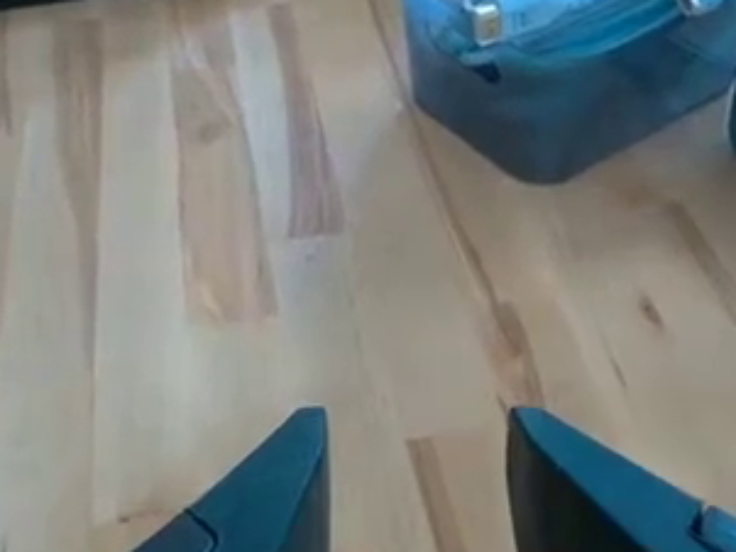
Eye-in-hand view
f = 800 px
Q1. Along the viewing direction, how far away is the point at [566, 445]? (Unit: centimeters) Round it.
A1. It's roughly 9 cm from the lens.

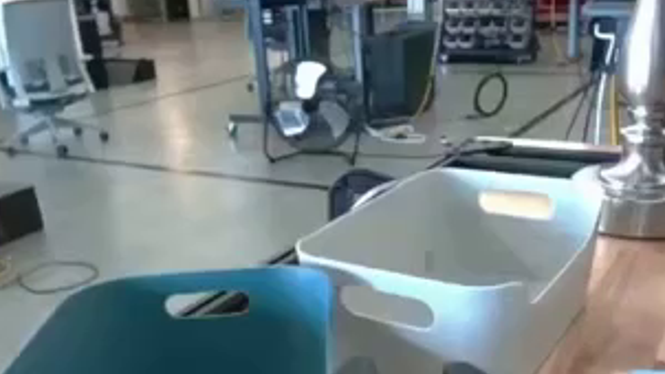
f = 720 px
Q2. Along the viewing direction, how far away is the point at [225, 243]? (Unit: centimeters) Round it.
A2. It's roughly 273 cm from the lens.

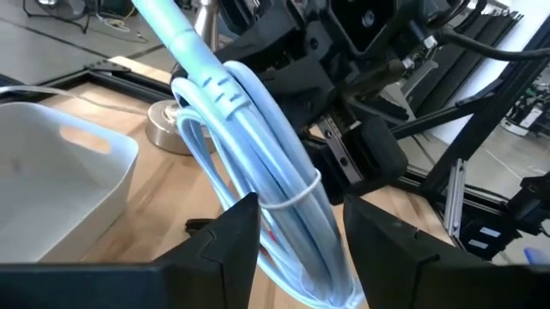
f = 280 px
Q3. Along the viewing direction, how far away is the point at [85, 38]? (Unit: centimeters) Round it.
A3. It's roughly 285 cm from the lens.

